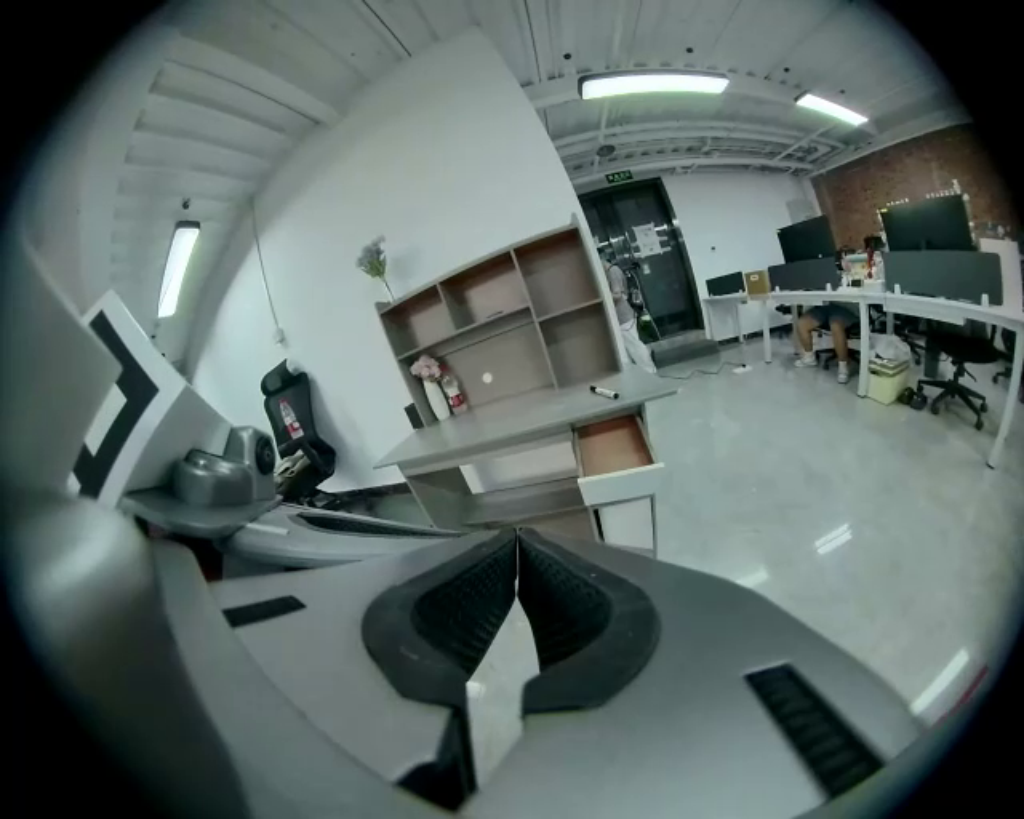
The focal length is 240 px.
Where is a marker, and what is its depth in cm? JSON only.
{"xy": [604, 392], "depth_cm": 67.3}
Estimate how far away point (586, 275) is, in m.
0.864
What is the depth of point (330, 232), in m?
0.969
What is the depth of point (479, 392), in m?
1.124
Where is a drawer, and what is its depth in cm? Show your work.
Location: (613, 448)
Edge pixels: (579, 468), (652, 452)
Size in the image = sqrt((652 - 579)^2 + (468 - 452)^2) = 75 px
Actual size ≈ 19.8 cm
Depth = focal length * actual size / size in the image = 240 * 19.8 / 75 = 63.4 cm
